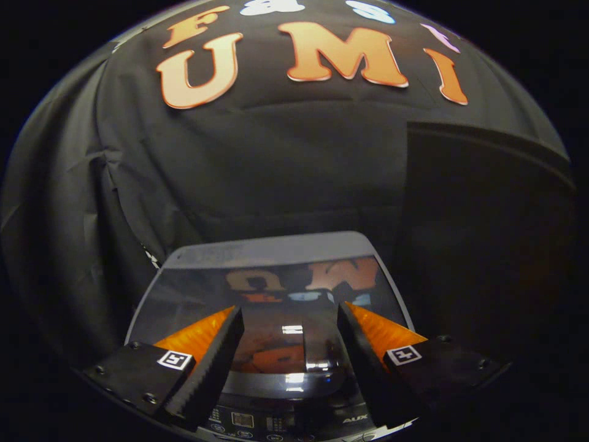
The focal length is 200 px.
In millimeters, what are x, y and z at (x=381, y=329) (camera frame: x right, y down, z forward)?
(53, 74, 96)

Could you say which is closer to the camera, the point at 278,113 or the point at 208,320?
the point at 208,320

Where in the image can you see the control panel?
(259,423)

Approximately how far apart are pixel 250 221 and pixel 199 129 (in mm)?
396

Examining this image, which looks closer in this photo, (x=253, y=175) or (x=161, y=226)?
(x=253, y=175)

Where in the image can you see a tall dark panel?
(480, 233)

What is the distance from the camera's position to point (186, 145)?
0.546 m

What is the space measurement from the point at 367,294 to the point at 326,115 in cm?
51.9

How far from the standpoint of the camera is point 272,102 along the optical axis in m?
0.474

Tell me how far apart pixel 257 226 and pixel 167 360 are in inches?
25.17

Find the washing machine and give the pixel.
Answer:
[265,252]

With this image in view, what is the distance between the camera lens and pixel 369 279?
0.782 feet

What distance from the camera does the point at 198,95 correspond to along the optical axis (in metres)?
0.453

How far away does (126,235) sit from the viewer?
0.567 metres

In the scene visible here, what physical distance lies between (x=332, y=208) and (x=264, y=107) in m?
0.414

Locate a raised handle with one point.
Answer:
(315, 344)

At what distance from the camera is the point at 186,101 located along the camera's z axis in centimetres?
46.2

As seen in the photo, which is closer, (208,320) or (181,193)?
(208,320)

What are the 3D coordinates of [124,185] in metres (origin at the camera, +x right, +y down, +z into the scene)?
(-0.622, -0.159, 0.535)

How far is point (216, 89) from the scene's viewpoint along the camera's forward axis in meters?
0.446

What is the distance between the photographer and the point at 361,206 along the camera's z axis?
63.0cm
